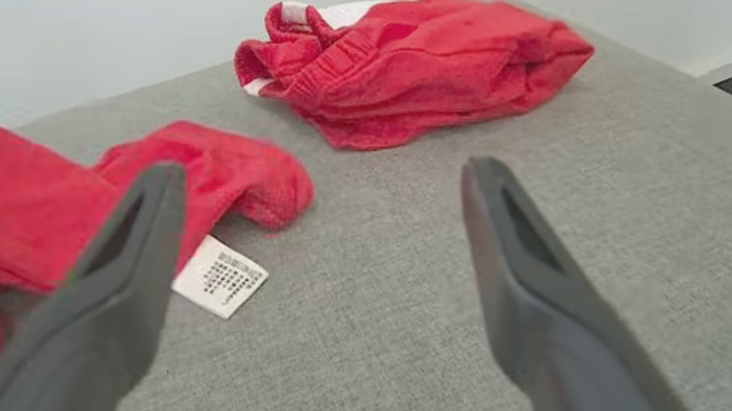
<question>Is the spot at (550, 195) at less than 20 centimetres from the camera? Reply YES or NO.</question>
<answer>NO</answer>
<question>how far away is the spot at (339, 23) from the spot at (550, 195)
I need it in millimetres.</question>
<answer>approximately 186 millimetres</answer>
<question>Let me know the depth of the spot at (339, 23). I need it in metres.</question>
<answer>approximately 0.417 metres</answer>
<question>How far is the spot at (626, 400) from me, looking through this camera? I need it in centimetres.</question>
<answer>approximately 7.6 centimetres</answer>
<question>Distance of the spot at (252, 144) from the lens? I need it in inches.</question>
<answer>approximately 12.2 inches</answer>
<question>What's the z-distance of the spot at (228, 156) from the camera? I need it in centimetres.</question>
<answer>approximately 30.2 centimetres</answer>
